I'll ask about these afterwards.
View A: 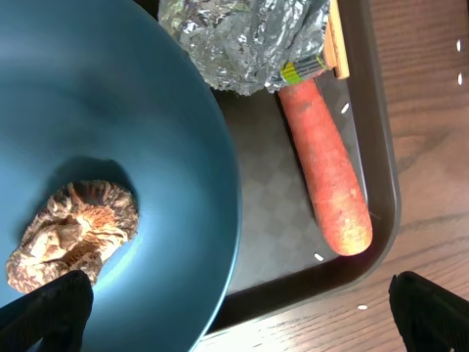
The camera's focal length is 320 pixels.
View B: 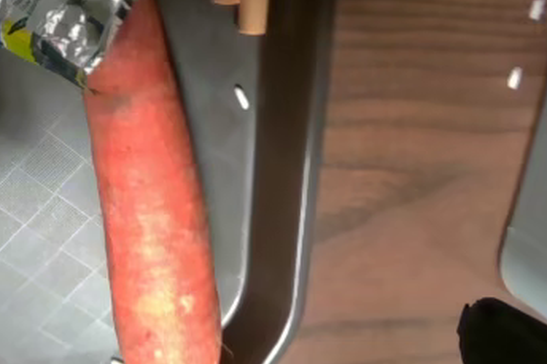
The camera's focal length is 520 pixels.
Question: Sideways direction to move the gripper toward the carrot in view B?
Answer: left

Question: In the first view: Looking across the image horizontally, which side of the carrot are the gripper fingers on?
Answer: left

